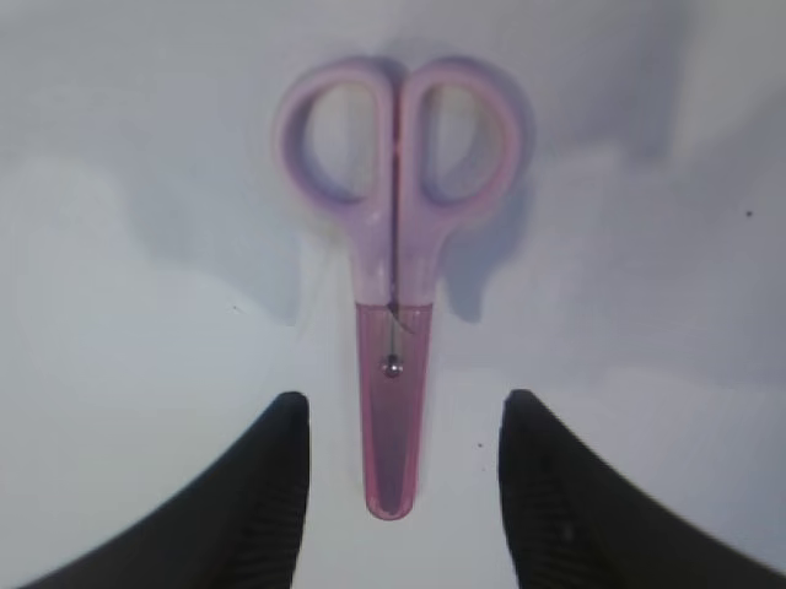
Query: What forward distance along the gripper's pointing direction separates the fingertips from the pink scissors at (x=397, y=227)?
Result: 0.034 metres
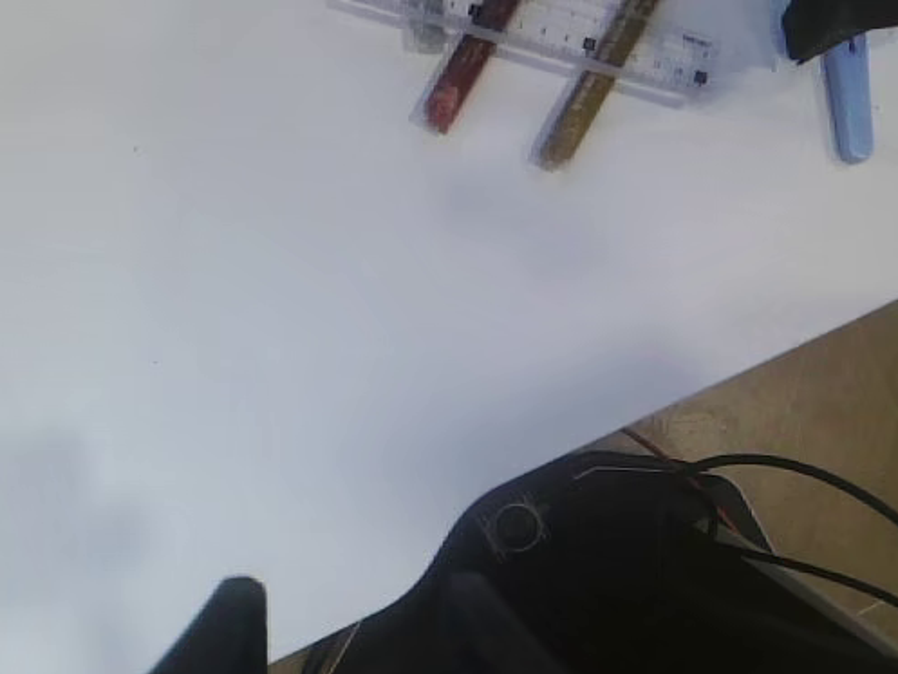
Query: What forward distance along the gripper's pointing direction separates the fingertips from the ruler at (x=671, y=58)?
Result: 0.312 metres
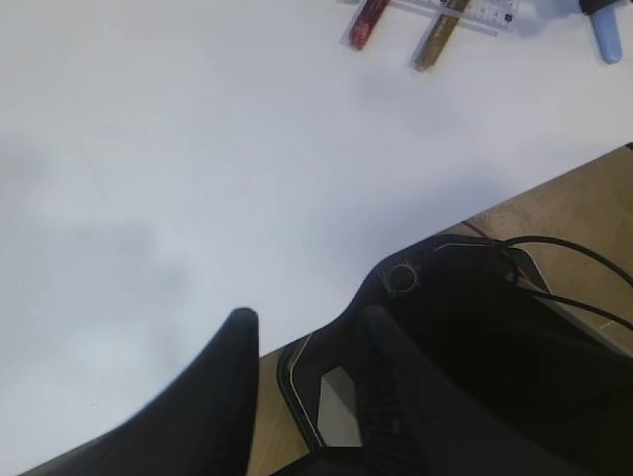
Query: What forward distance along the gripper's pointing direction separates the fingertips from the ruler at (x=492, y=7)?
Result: 0.312 metres
